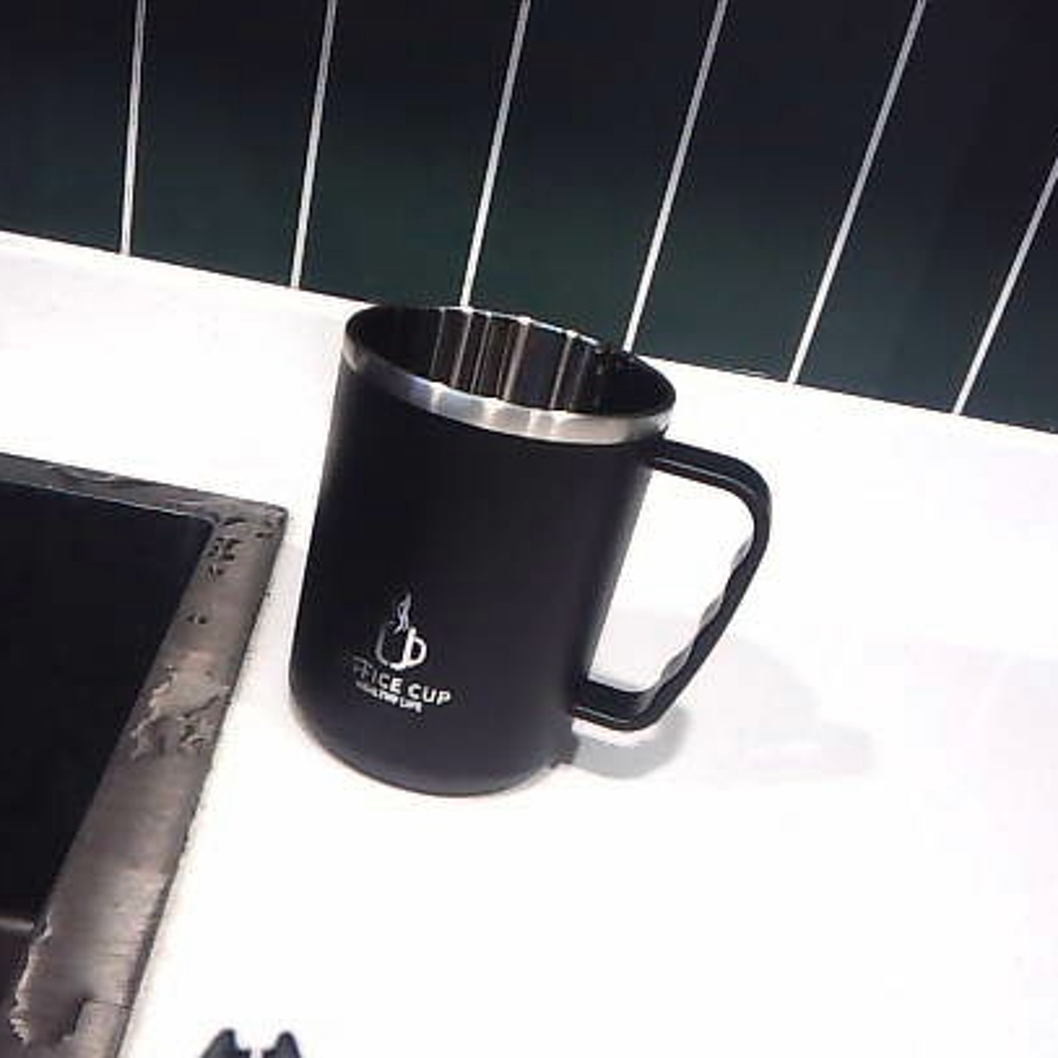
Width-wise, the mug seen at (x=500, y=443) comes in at 10.8 centimeters.
